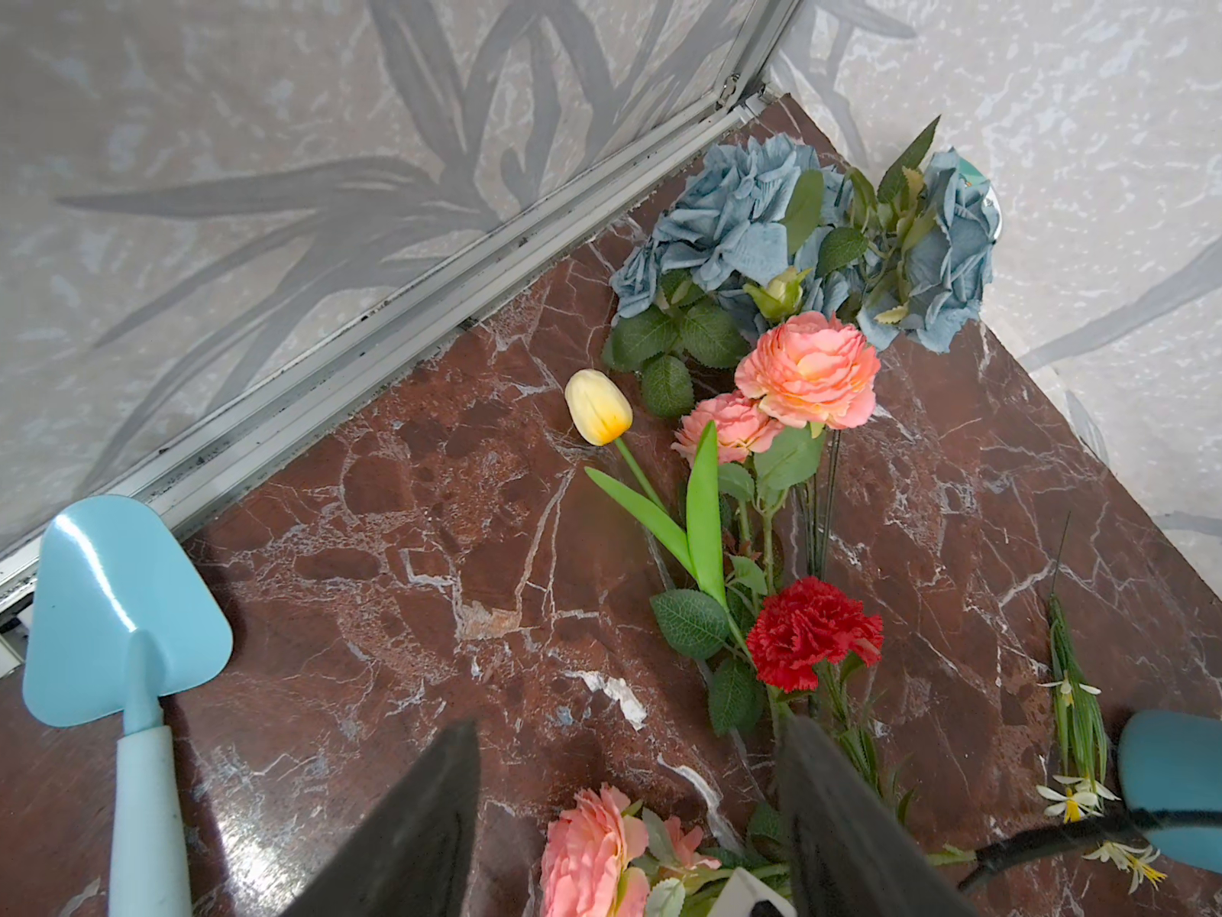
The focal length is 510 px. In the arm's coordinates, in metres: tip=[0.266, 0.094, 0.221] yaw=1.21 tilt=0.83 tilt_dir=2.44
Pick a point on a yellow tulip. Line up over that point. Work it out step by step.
Yellow tulip: at (598, 407)
Going straight down, the gripper lands at: (499, 669)
Gap right in the image ≈ 0.045 m
Gap up in the image ≈ 0.140 m
Image right, in the arm's axes = (cos(yaw), sin(yaw)) = (cos(1.21), sin(1.21)) = (0.353, 0.936)
Image up, in the arm's axes = (-sin(yaw), cos(yaw)) = (-0.936, 0.353)
Move = gap right · image right + gap up · image up = 0.045 · (0.353, 0.936) + 0.140 · (-0.936, 0.353) = (-0.115, 0.092) m
Target = tip + move = (0.266, 0.094) + (-0.115, 0.092) = (0.151, 0.186) m
Distance to move = √((-0.115)² + 0.092²) = 0.147 m
Lined up before moving (within 0.02 m)? 0.147 ≥ 0.02, so no
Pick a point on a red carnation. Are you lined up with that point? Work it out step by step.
Red carnation: at (816, 631)
Going straight down, the gripper lands at: (499, 669)
Gap right in the image ≈ 0.151 m
Gap up in the image ≈ 0.017 m
Image right, in the arm's axes = (cos(yaw), sin(yaw)) = (cos(1.21), sin(1.21)) = (0.353, 0.936)
Image up, in the arm's axes = (-sin(yaw), cos(yaw)) = (-0.936, 0.353)
Move = gap right · image right + gap up · image up = 0.151 · (0.353, 0.936) + 0.017 · (-0.936, 0.353) = (0.037, 0.147) m
Target = tip + move = (0.266, 0.094) + (0.037, 0.147) = (0.303, 0.241) m
Distance to move = √(0.037² + 0.147²) = 0.152 m
Lined up (within 0.02 m)? 0.152 ≥ 0.02, so no
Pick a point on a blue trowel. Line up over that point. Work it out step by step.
Blue trowel: at (125, 610)
Going straight down, the gripper lands at: (499, 669)
Gap right in the image ≈ -0.167 m
Gap up in the image ≈ 0.028 m
Image right, in the arm's axes = (cos(yaw), sin(yaw)) = (cos(1.21), sin(1.21)) = (0.353, 0.936)
Image up, in the arm's axes = (-sin(yaw), cos(yaw)) = (-0.936, 0.353)
Move = gap right · image right + gap up · image up = -0.167 · (0.353, 0.936) + 0.028 · (-0.936, 0.353) = (-0.085, -0.146) m
Target = tip + move = (0.266, 0.094) + (-0.085, -0.146) = (0.181, -0.052) m
Distance to move = √((-0.085)² + (-0.146)²) = 0.169 m
Lined up before moving (within 0.02 m)? 0.169 ≥ 0.02, so no
